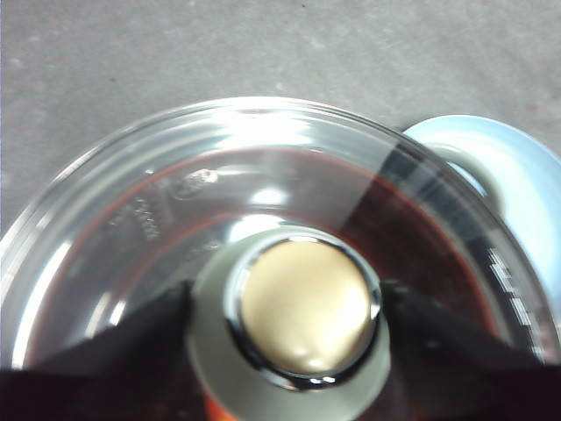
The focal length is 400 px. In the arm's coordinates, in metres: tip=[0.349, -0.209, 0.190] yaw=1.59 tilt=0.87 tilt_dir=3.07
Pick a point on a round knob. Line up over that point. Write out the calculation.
Round knob: at (307, 296)
Going straight down, the gripper lands at: (286, 291)
Error right in the picture ≈ 0.004 m
Error up in the picture ≈ -0.007 m
Picture right, in the arm's axes = (cos(yaw), sin(yaw)) = (cos(1.59), sin(1.59)) = (-0.019, 1.000)
Picture up, in the arm's axes = (-sin(yaw), cos(yaw)) = (-1.000, -0.019)
Move = error right × picture right + error up × picture up = 0.004 × (-0.019, 1.000) + (-0.007) × (-1.000, -0.019) = (0.007, 0.004) m
Target = tip + move = (0.349, -0.209) + (0.007, 0.004) = (0.356, -0.205) m
Length of the move = √(0.007² + 0.004²) = 0.008 m
Lined up before moving (within 0.02 m)? 0.008 < 0.02, so yes
